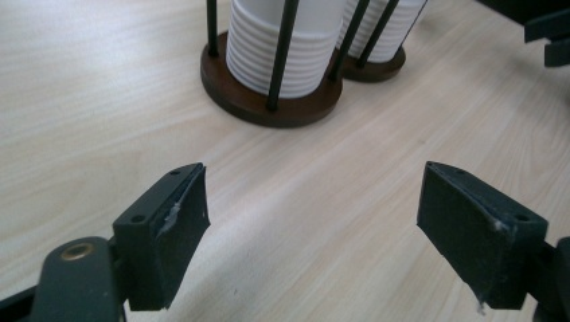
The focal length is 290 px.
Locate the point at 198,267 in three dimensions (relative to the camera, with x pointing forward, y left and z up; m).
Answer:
(0.134, 0.040, -0.049)

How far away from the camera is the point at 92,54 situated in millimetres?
198

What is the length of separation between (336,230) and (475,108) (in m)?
0.210

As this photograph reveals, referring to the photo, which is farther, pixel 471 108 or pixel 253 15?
pixel 471 108

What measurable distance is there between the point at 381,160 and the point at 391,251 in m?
0.066

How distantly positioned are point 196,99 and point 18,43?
0.119m

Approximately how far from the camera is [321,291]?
0.459ft

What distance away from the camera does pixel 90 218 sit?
0.135 metres

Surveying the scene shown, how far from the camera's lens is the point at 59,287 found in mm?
51

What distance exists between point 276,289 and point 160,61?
17.5 centimetres

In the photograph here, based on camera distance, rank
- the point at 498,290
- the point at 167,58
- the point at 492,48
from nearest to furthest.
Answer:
the point at 498,290 < the point at 167,58 < the point at 492,48

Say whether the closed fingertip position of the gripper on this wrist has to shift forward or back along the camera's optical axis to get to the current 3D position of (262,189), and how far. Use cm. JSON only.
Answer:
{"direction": "forward", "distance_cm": 5.3}

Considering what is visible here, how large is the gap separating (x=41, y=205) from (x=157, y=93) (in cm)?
9.2

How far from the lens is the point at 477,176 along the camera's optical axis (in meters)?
0.217

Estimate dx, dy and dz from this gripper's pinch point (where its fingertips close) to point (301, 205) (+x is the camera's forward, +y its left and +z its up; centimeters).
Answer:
(5.3, 0.0, -1.8)

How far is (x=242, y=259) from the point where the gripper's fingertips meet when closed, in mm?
57

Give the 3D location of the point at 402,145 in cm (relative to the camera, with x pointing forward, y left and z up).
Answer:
(21.8, -8.8, 1.2)

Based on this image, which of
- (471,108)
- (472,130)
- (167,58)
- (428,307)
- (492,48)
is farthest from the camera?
(492,48)

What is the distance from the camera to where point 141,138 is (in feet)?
0.552

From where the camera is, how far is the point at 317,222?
162 millimetres

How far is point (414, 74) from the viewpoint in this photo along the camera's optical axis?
28.6 cm

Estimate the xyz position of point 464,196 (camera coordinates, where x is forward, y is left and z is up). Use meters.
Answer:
(0.074, -0.046, -0.009)

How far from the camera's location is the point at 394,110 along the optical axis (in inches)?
9.51

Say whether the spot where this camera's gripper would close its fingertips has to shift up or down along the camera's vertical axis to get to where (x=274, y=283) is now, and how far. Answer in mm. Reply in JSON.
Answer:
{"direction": "down", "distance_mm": 50}

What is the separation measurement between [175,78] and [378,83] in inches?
6.71

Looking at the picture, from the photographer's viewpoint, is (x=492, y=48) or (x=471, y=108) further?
(x=492, y=48)

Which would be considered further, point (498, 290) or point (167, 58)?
point (167, 58)
